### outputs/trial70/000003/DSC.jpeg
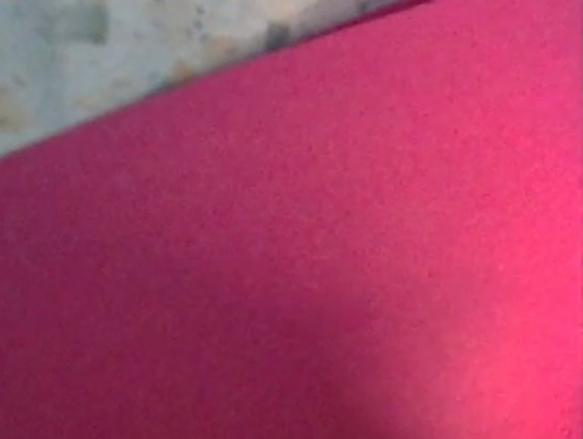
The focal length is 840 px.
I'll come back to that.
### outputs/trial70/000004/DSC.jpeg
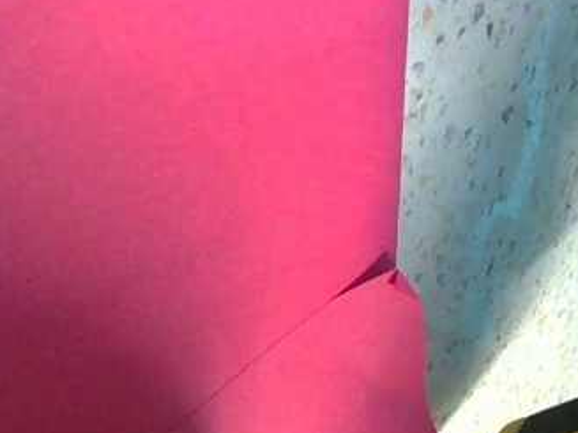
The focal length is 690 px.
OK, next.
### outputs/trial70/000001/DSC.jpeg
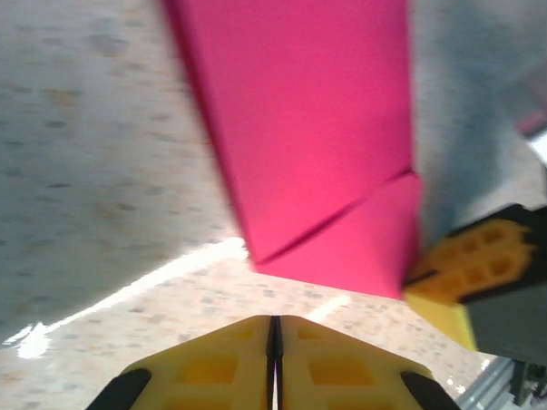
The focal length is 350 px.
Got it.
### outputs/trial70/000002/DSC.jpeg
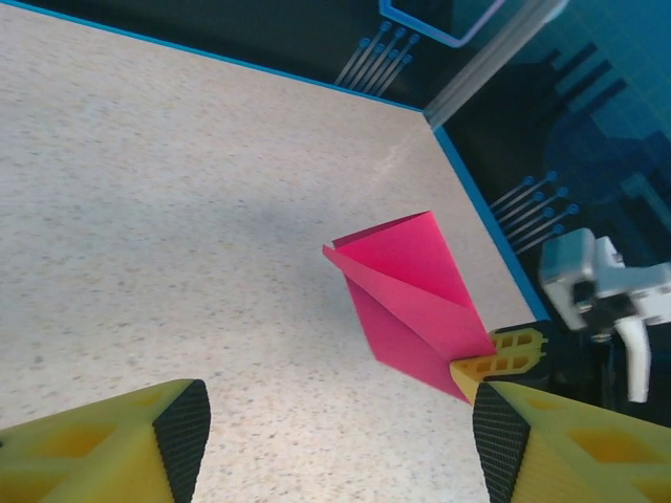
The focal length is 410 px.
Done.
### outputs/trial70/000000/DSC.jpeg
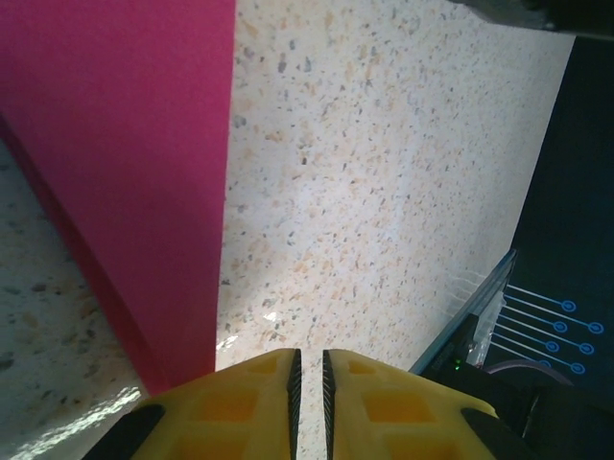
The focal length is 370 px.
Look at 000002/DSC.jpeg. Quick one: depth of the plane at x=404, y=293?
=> ~0.263 m
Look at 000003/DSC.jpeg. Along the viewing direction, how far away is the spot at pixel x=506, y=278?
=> ~0.076 m
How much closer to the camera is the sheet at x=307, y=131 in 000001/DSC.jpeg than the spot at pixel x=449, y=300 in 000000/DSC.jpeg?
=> 0.192 m
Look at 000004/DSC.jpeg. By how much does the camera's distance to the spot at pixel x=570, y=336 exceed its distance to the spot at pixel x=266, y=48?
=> ~0.152 m
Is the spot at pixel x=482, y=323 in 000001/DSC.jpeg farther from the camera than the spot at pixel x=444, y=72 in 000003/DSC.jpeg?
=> Yes
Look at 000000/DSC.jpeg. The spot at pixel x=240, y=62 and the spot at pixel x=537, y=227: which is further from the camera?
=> The spot at pixel x=537, y=227
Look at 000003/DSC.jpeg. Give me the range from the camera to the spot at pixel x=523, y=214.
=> ~0.074 m
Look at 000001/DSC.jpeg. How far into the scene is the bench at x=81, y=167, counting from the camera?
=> ~0.089 m
